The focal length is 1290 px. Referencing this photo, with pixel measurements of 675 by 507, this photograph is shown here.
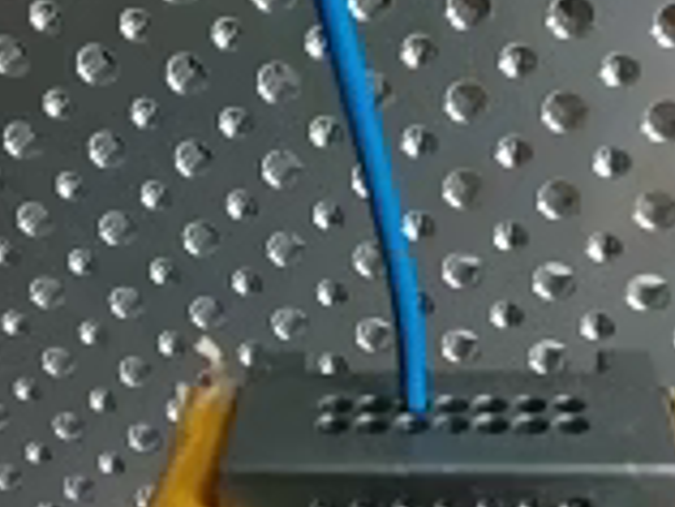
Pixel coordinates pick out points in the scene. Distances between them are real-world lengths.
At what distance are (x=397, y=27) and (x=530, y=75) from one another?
0.092ft

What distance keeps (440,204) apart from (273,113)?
0.040 meters

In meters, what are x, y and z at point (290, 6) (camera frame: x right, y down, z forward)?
(-0.009, -0.050, 0.262)

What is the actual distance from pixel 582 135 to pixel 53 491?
176mm

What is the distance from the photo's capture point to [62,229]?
304mm

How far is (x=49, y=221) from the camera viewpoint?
0.999 ft

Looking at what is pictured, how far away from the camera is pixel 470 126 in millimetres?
263

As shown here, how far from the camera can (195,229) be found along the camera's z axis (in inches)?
11.71

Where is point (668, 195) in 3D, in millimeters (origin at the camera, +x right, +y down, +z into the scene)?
(67, -12, 259)

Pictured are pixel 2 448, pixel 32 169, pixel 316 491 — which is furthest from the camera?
pixel 2 448

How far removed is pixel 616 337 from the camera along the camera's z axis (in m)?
0.279

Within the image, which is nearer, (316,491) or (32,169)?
(316,491)

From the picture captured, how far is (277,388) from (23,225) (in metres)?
0.192

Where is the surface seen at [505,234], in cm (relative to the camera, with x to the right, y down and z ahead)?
(3.6, -0.4, 27.7)

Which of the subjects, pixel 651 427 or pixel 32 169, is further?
pixel 32 169

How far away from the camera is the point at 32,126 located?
29.2cm

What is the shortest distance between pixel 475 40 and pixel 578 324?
2.68 inches

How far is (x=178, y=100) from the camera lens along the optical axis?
0.279 metres

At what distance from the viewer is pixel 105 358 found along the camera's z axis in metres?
0.321

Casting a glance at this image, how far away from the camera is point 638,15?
243 mm

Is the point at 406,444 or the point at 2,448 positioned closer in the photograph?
the point at 406,444

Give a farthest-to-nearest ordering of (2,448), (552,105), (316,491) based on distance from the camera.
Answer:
(2,448)
(552,105)
(316,491)

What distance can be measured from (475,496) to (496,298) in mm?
170
